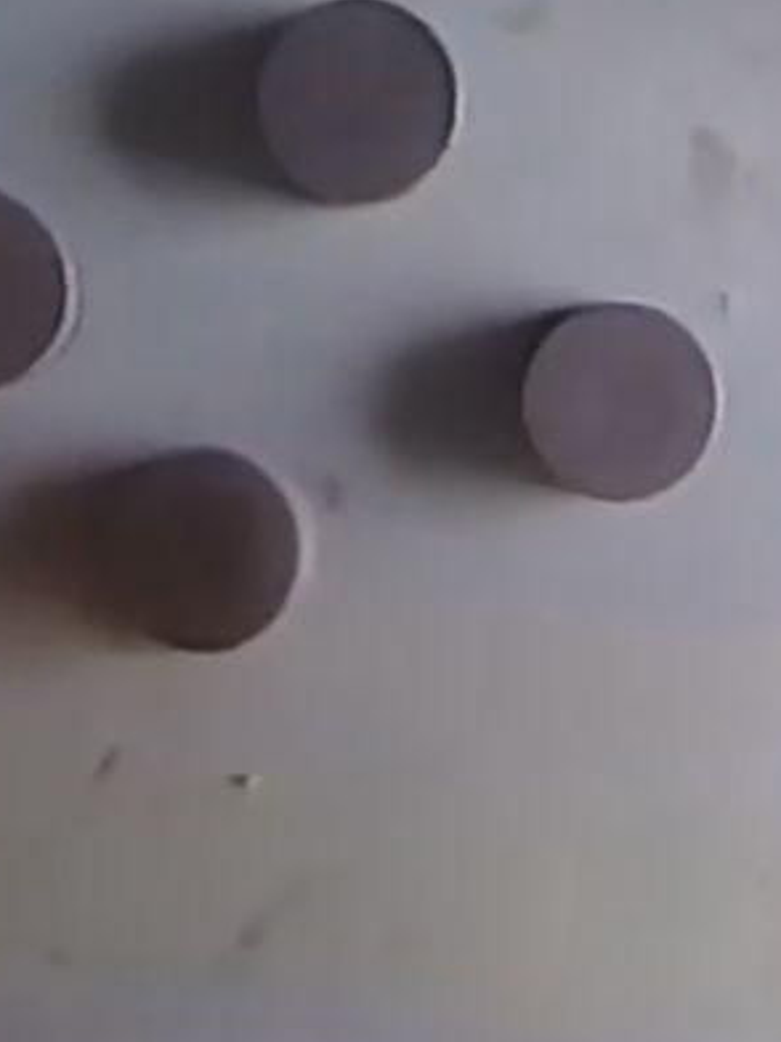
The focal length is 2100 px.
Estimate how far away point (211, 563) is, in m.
0.334
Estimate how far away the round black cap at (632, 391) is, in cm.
35.6
